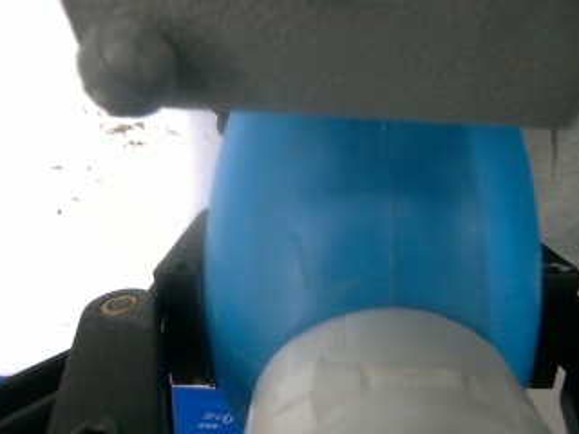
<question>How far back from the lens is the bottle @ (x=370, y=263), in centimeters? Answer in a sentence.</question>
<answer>The bottle @ (x=370, y=263) is at a depth of 6.4 cm.</answer>
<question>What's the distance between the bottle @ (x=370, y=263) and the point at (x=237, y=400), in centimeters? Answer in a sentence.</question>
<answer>The bottle @ (x=370, y=263) and the point at (x=237, y=400) are 3.7 cm apart.</answer>
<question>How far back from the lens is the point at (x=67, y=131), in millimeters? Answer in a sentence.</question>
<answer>The range from the camera to the point at (x=67, y=131) is 259 mm.</answer>
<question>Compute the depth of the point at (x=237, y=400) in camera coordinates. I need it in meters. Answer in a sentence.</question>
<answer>The camera sees the point at (x=237, y=400) at a depth of 0.075 m.</answer>
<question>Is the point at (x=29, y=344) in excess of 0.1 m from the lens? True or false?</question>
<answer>True</answer>
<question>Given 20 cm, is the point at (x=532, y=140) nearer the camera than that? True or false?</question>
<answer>False</answer>
